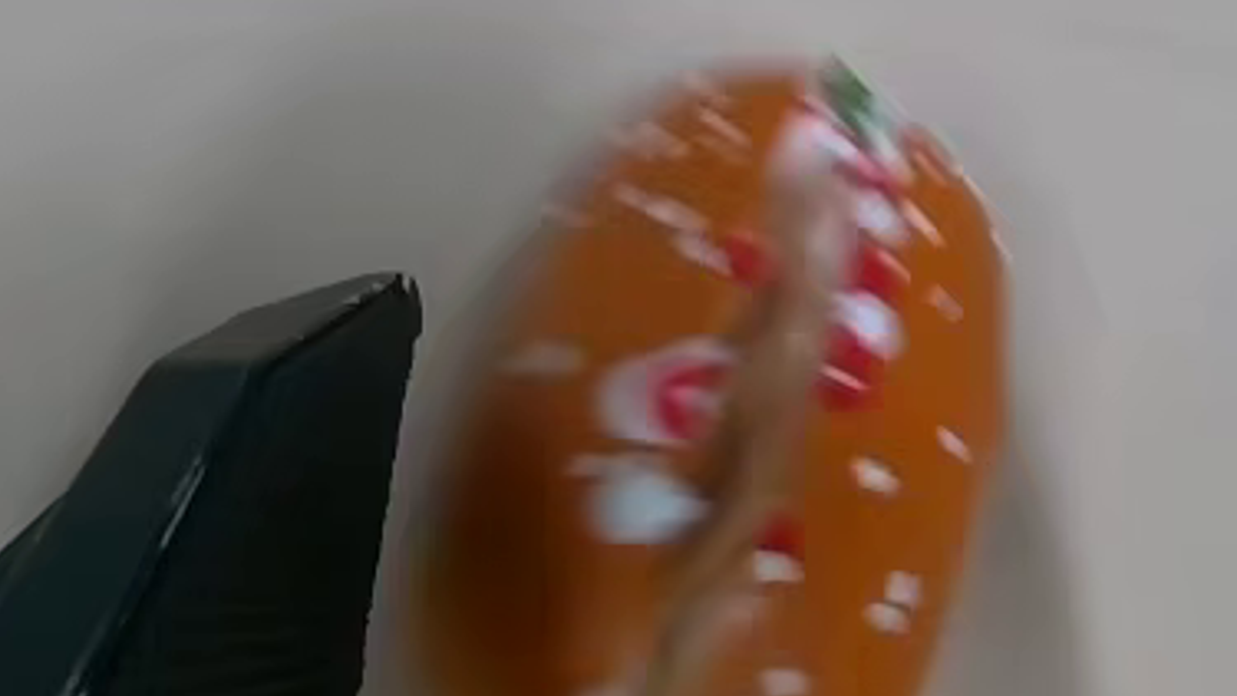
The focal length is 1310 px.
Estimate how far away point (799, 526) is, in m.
0.108
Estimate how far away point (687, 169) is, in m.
0.118
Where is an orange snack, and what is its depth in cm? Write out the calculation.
Position in the image: (733, 430)
Endpoints: (478, 389), (960, 549)
Size in pixels = sqrt((960 - 478)^2 + (549 - 389)^2) = 508 px
True size ≈ 4.6 cm
Distance = focal length * true size / size in pixels = 1310 * 4.6 / 508 = 11.9 cm
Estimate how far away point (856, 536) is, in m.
0.111
